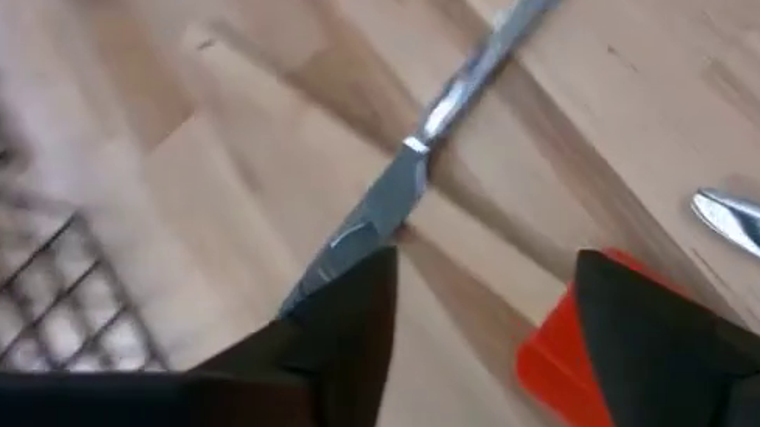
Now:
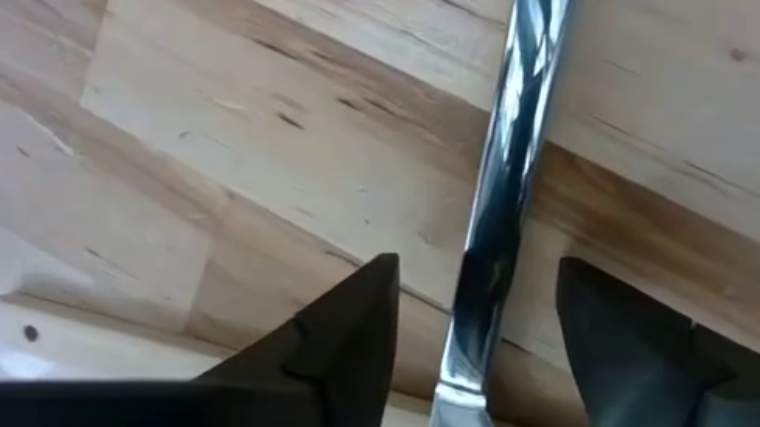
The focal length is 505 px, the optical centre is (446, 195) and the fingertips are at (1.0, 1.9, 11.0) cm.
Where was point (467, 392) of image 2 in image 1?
[420, 142]
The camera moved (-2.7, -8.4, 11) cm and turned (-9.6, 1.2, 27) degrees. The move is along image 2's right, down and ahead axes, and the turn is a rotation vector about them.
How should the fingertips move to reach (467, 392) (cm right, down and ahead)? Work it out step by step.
In image 1: (420, 142)
Lens distortion: small
With the camera's turn undone = (420, 142) rotated by (9.6, -1.2, -27) degrees = (367, 78)
Disparity in y = 78 - 392 = -314 px
Pixels from centre = 78 - 195 = -117 px
Depth = (focal length · move down - pixels from centre · move ahead) / disparity = (505 · (-8.4) - (-117) · 11) / (-314) = (-4242 - (-1287)) / (-314) = -2955 / (-314) = 9.4 cm
Right of the camera = (x - centre x) · depth / focal length = (467 - 446) · 9.4 / 505 = 0.4 cm
Down from the camera = (y - centre y) · depth / focal length = (392 - 195) · 9.4 / 505 = 3.7 cm
Offset = (right, down, depth) - fingertips = (0.4, 3.7, 9.4) - (1.0, 1.9, 11.0) = (-0.6, 1.8, -1.6) cm
Between the fingers? maybe
